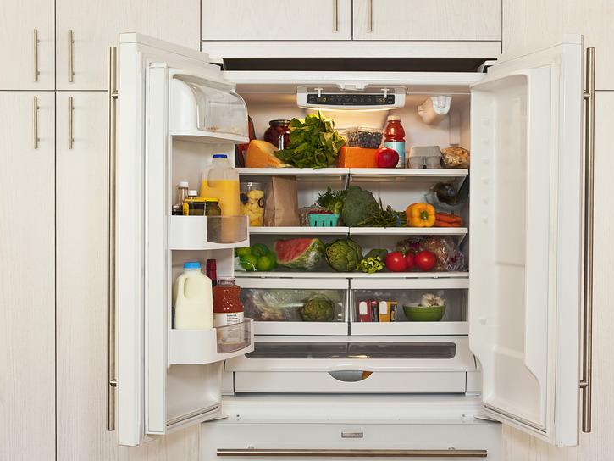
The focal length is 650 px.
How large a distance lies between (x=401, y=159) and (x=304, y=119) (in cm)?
42

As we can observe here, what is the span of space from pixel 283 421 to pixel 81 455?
2.11ft

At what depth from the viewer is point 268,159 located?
89.6 inches

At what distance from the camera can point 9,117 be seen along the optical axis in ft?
6.65

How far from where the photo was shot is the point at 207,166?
80.0 inches

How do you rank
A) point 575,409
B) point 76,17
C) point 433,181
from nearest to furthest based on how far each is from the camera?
1. point 575,409
2. point 76,17
3. point 433,181

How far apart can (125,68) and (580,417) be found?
1652 mm

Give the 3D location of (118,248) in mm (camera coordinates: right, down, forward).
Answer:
(-502, 49, 1727)

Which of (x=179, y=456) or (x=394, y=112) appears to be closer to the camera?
(x=179, y=456)

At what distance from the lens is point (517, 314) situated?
1934 millimetres

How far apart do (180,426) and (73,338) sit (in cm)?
47

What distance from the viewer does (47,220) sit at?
6.66ft

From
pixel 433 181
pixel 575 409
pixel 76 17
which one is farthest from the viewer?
pixel 433 181

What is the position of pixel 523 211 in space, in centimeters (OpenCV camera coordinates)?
(64, -6, 191)

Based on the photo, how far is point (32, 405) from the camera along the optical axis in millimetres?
2037

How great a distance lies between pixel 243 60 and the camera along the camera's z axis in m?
2.11

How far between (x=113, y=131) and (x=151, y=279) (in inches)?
16.2

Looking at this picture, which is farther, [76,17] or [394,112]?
[394,112]

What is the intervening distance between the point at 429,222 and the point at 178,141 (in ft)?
3.07

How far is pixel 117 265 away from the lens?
6.05ft

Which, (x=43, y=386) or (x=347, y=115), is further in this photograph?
(x=347, y=115)

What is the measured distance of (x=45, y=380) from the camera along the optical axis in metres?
2.04

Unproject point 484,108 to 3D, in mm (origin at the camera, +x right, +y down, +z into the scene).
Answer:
(566, -389, 2064)
